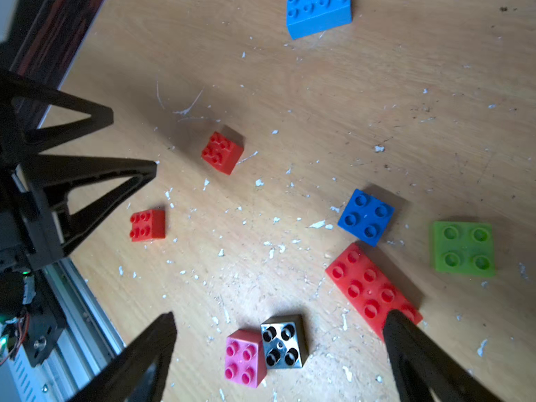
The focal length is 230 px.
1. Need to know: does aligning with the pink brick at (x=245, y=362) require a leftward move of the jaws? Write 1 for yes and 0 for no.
1
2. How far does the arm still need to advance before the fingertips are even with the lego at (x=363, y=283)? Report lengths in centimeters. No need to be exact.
6cm
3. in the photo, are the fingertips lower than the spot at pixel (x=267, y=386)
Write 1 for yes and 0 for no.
0
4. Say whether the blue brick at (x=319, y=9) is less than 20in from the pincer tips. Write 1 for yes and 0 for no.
1
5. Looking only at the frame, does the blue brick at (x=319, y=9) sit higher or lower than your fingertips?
higher
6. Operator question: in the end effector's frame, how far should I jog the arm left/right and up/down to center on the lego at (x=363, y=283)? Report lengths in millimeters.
66mm right and 46mm down
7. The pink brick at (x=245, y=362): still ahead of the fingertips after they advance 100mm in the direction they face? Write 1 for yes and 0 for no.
0
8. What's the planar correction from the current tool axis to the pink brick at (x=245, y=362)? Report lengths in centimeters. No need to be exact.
2cm left and 12cm down
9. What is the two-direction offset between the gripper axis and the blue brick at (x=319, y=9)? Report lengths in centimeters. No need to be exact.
4cm right and 13cm up
